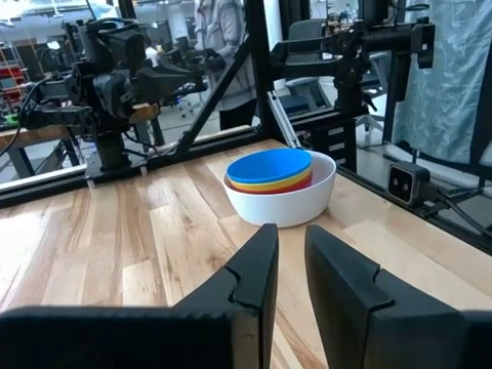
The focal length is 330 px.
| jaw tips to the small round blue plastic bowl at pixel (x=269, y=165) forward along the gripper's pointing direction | 15.9 inches |
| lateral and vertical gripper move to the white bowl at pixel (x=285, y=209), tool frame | 0.6 inches right, 4.4 inches down |
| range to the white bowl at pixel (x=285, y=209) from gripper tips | 12.1 inches |
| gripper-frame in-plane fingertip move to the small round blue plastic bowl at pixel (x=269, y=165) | 0.1 inches left, 3.5 inches down |
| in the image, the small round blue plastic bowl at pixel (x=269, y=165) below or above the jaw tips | above |
